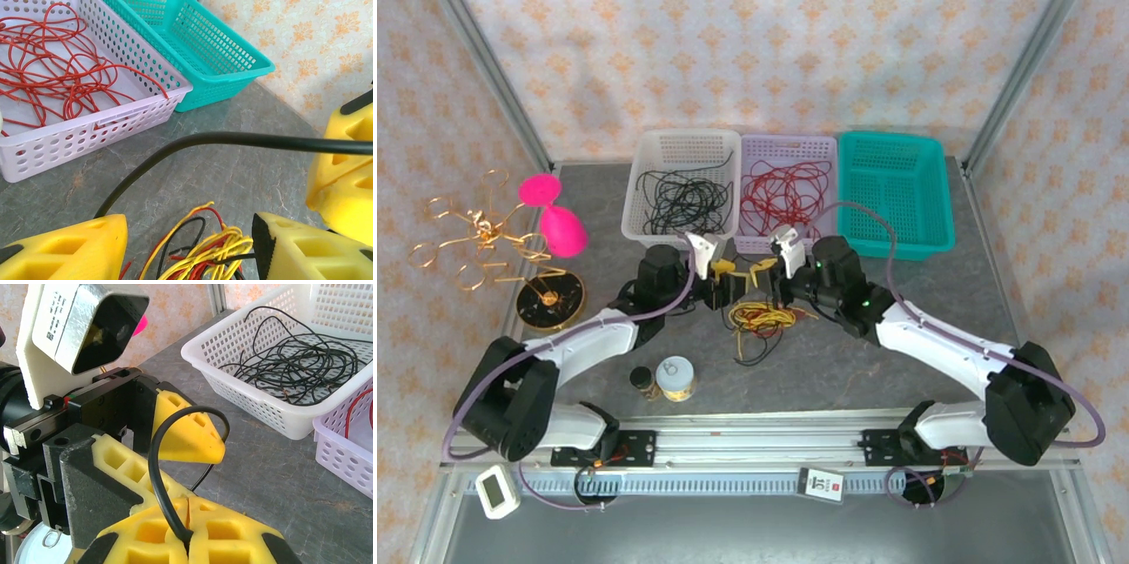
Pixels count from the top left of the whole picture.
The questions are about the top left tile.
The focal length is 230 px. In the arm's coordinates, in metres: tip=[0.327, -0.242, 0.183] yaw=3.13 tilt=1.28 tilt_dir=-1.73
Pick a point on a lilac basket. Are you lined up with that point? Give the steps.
Lilac basket: at (87, 136)
Where the gripper would land, going straight down: (186, 225)
Error right in the image ≈ -0.068 m
Error up in the image ≈ 0.142 m
Image right, in the arm's axes = (cos(yaw), sin(yaw)) = (cos(3.13), sin(3.13)) = (-1.000, 0.012)
Image up, in the arm's axes = (-sin(yaw), cos(yaw)) = (-0.012, -1.000)
Move = error right × image right + error up × image up = -0.068 × (-1.000, 0.012) + 0.142 × (-0.012, -1.000) = (0.066, -0.143) m
Target = tip + move = (0.327, -0.242) + (0.066, -0.143) = (0.393, -0.385) m
Length of the move = √(0.066² + (-0.143)²) = 0.157 m
Lined up (within 0.02 m)? 0.157 ≥ 0.02, so no
